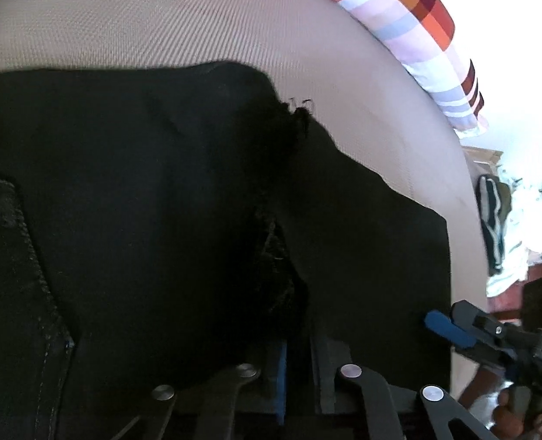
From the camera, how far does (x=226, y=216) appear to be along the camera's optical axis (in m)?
0.115

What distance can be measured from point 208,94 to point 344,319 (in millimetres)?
142

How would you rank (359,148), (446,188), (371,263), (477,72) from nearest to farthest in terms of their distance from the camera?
1. (371,263)
2. (359,148)
3. (446,188)
4. (477,72)

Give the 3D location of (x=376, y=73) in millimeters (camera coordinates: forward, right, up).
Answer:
(303, 135, 202)

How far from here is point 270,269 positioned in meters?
0.120

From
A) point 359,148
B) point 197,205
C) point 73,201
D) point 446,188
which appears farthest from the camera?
point 446,188

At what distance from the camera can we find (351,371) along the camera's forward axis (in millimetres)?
72

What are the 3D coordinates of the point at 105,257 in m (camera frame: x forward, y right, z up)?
(0.082, -0.059, -0.012)

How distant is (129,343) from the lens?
0.081 m

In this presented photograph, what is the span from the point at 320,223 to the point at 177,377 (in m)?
0.108

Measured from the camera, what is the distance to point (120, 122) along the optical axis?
0.092 meters

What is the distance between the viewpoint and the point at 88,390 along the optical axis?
67 millimetres

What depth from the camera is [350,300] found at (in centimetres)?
15.3

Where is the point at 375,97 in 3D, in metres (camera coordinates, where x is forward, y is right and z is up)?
(0.274, 0.118, 0.147)

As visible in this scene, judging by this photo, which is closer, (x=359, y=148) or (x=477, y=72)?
(x=359, y=148)

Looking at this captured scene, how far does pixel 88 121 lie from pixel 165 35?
3.25 inches

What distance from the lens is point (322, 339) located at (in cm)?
9.1

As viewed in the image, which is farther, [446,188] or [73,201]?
[446,188]

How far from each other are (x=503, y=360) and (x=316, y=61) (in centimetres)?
33.2

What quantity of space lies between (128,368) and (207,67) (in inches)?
5.25

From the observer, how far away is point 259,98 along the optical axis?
123 millimetres

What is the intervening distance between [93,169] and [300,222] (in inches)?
4.03

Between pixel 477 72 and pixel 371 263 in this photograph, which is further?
pixel 477 72
